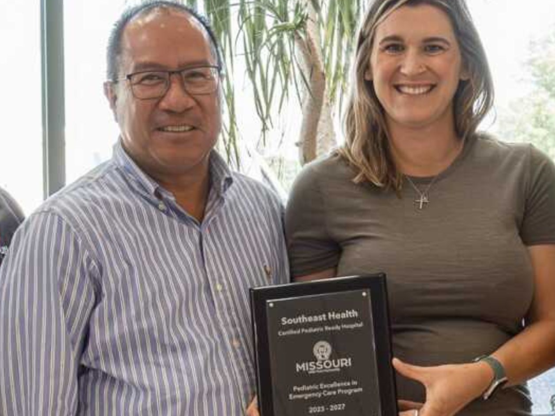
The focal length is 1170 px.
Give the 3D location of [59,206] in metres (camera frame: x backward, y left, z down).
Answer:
(-1.98, 0.37, 0.00)

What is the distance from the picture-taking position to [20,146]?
161 inches

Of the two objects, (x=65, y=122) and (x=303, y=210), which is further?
(x=65, y=122)

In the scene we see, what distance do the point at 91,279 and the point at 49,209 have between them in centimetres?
14

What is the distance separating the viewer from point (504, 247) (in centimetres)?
214

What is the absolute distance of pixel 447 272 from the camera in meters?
2.13

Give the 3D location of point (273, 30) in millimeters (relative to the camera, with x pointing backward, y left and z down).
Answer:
(-3490, 12, -526)

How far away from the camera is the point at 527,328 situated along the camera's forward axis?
2.19 m

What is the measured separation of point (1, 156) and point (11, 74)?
0.29 m

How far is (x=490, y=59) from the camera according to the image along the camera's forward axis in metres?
4.30

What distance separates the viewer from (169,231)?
6.74ft

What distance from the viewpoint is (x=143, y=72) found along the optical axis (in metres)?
2.06

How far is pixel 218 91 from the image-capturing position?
2118mm

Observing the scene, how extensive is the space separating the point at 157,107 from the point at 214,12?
1.57 metres

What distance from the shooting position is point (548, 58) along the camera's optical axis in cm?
430

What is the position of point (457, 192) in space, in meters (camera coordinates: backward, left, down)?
(-2.20, -0.33, -0.03)

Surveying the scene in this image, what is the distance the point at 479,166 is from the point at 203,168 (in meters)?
0.52

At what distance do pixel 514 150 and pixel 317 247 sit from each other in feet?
1.36

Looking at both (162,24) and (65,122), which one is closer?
(162,24)

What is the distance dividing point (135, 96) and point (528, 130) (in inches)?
101

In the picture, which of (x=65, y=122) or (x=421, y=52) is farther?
(x=65, y=122)
